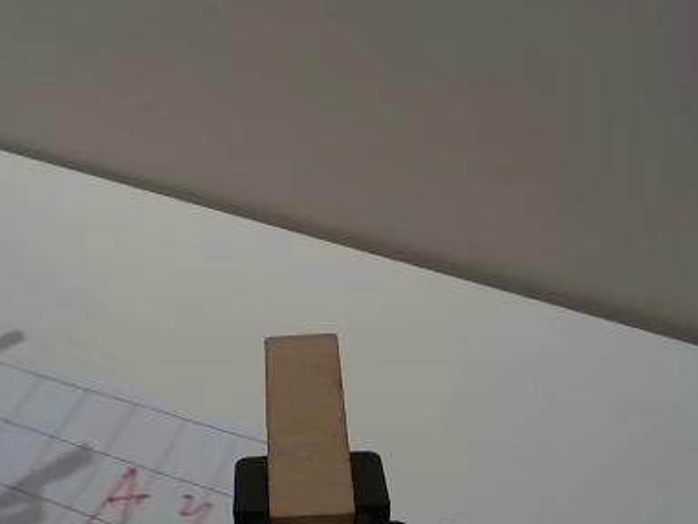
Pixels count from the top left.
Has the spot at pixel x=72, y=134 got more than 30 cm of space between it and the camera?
Yes
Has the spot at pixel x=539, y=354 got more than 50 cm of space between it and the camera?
No
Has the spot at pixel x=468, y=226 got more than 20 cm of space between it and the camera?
Yes
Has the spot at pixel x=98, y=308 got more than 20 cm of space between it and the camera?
Yes
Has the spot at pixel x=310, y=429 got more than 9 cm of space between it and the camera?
Yes
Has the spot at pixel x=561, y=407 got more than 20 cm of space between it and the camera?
Yes
